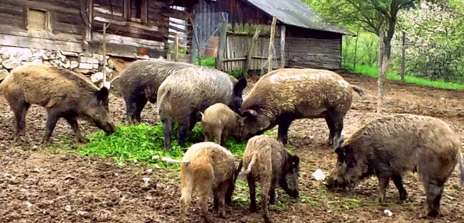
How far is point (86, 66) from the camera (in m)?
15.180
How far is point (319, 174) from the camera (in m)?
7.129
